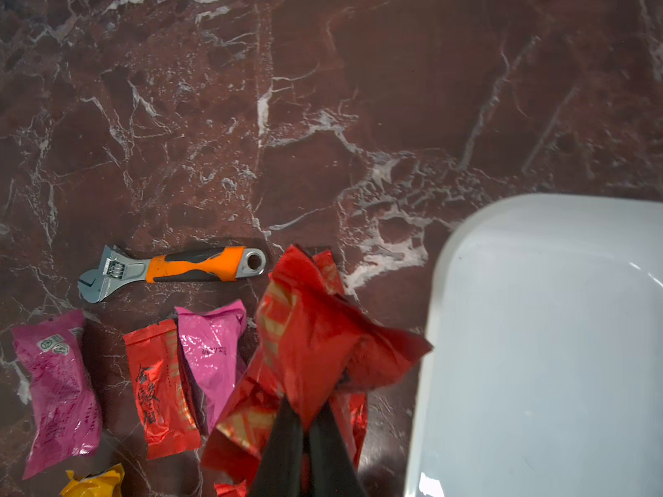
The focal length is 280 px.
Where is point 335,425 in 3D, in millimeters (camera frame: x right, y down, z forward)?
(1, 41, 71)

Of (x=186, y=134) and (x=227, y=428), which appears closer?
(x=227, y=428)

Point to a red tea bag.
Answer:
(316, 327)

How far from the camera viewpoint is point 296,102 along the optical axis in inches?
9.78

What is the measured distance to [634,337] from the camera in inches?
7.97

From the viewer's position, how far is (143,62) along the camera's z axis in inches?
10.88

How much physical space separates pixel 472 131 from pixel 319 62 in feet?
0.458

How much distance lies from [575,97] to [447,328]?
179mm

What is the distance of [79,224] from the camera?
0.906 feet

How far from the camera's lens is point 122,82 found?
10.97 inches

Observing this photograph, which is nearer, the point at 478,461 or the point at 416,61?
the point at 478,461

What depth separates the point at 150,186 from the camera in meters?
0.265

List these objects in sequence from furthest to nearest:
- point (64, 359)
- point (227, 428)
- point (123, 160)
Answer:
point (123, 160), point (64, 359), point (227, 428)

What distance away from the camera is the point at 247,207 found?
24.9 cm

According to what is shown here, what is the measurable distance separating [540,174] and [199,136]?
0.941 ft

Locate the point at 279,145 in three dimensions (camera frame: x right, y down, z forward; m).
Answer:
(-0.048, -0.087, 0.248)

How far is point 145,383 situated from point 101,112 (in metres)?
0.272

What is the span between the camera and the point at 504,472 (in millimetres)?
206
